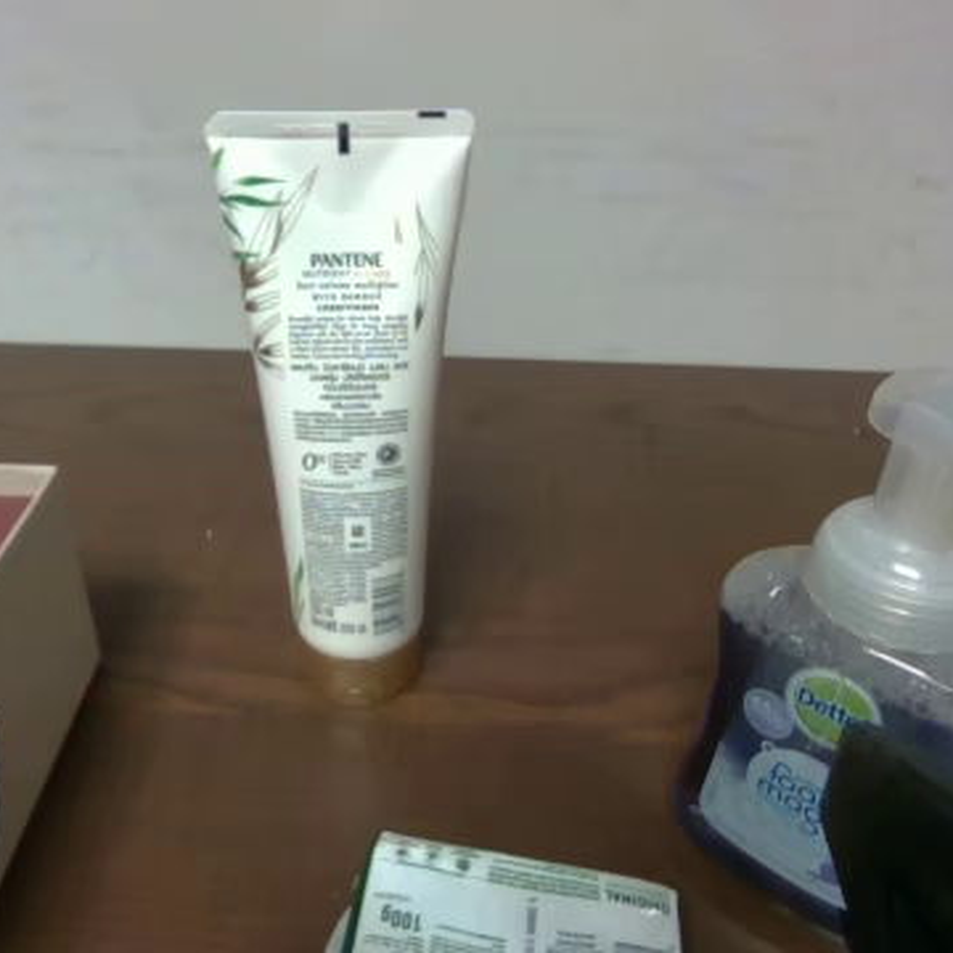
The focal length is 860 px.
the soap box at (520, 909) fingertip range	159 mm
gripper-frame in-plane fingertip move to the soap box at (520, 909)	31 mm right and 129 mm down
